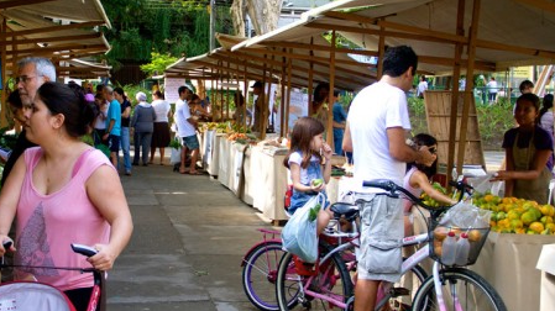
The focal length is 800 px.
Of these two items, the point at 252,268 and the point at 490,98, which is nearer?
the point at 252,268

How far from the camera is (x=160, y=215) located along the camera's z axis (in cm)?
1206

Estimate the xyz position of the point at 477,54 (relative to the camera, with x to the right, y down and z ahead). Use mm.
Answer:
(2593, -1307, 10485)

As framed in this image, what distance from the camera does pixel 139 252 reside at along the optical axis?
927cm

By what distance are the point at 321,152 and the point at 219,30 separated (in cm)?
4353

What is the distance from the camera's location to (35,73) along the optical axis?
5.27 metres

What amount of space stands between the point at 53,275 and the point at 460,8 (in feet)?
16.7

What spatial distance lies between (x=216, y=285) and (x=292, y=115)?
10.9 m

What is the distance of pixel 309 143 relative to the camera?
6.92 m

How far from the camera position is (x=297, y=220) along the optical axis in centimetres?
579

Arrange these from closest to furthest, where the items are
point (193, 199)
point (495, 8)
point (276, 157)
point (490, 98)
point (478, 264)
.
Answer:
point (478, 264) → point (495, 8) → point (276, 157) → point (193, 199) → point (490, 98)

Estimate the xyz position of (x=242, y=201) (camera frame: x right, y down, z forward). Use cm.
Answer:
(-61, 81, 1400)

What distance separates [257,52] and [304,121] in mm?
6449

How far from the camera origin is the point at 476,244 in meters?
4.84

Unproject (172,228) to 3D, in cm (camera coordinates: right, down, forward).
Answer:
(-144, 101, 1091)

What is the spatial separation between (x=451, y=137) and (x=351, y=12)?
5.21 ft

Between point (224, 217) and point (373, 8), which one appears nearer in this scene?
point (373, 8)

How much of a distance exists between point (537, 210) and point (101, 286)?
10.9 ft

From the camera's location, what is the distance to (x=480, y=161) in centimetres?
1232

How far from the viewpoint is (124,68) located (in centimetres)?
5081

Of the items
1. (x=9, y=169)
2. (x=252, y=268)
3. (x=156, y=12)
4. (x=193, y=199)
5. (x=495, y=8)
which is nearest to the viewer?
(x=9, y=169)

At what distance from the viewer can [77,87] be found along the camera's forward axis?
3881 mm
